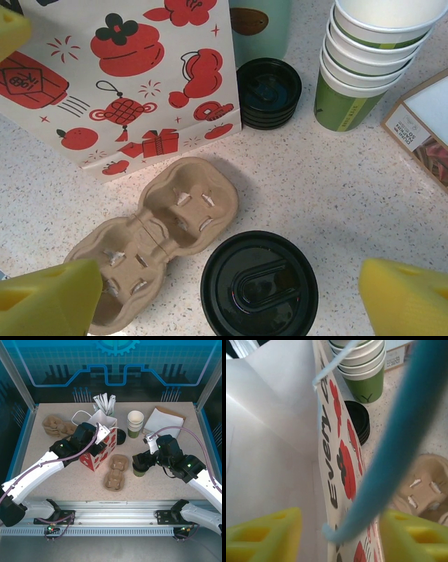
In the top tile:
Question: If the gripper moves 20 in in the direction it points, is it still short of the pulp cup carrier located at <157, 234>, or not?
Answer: No.

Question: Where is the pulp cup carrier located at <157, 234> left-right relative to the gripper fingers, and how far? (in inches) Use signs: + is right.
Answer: -3.0

